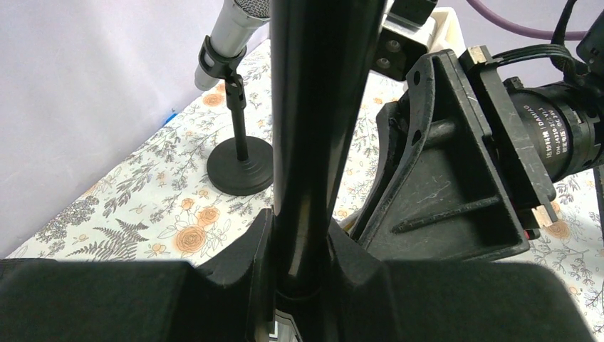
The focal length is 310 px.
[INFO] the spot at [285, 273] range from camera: 11.4 cm
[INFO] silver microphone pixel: [228, 39]
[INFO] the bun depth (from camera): Can't see any bun
